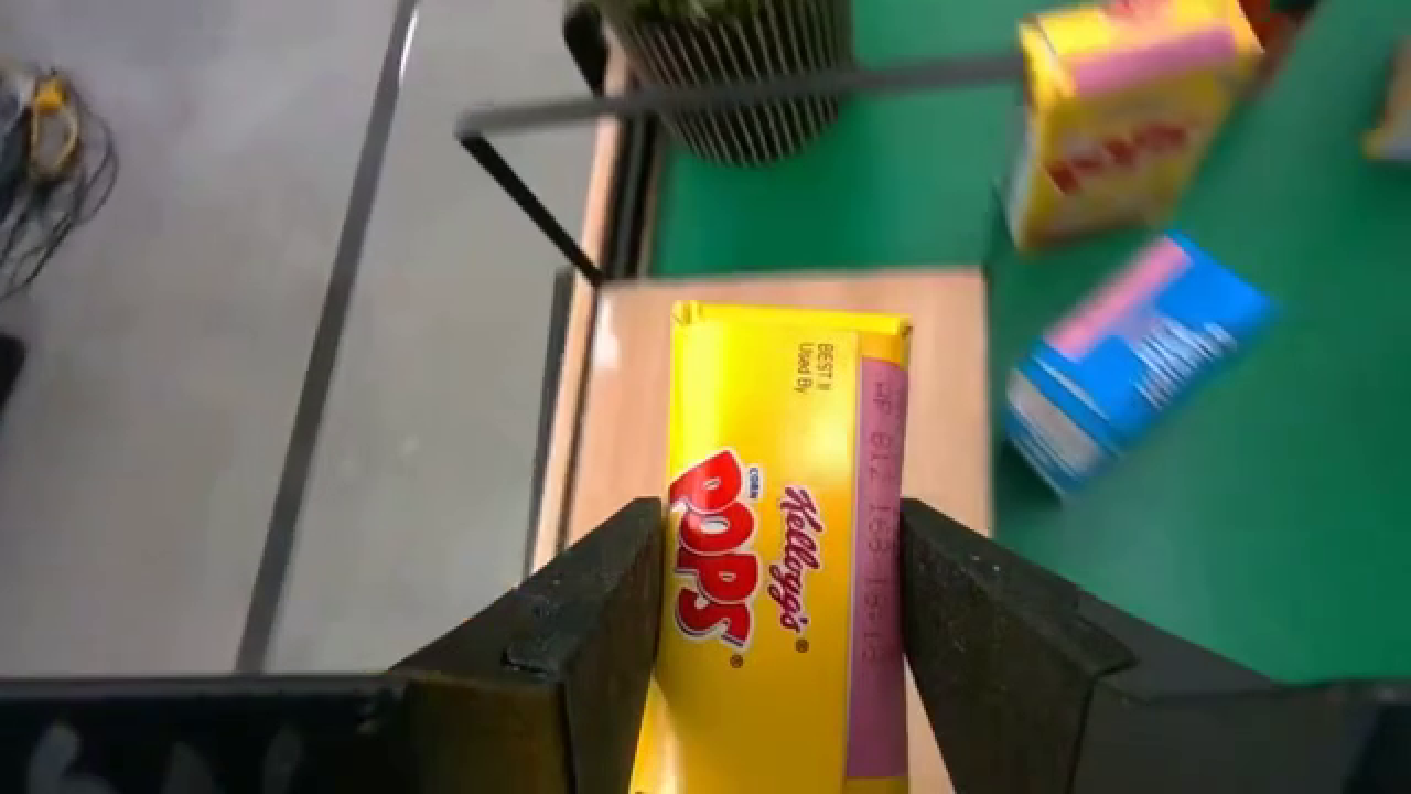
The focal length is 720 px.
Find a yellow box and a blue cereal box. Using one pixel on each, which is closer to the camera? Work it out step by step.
Yellow box: at (777, 702), depth ≈ 9.2 cm
Blue cereal box: at (1149, 338), depth ≈ 22.9 cm
Compare the depths: 9.2 < 22.9
Answer: yellow box
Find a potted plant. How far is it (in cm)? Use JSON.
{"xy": [697, 43], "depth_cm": 35.1}
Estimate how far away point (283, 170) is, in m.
1.788
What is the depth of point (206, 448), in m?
1.582
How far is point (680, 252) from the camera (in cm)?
43.5
